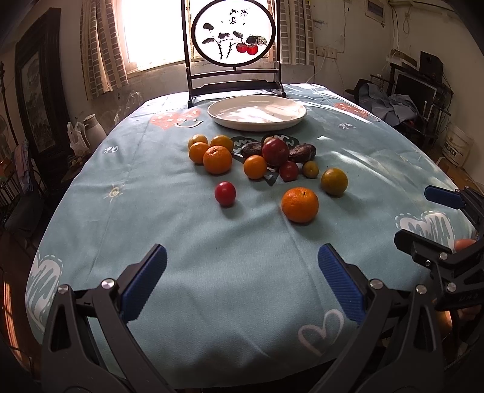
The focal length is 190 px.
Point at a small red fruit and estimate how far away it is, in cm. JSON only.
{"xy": [226, 190], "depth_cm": 23.1}
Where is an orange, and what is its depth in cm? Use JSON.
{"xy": [299, 203], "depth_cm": 19.8}
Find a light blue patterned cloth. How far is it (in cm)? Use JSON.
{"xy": [242, 306], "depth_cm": 13.8}
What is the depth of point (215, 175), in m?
0.289
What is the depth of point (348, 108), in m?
0.523
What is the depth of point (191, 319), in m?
0.128
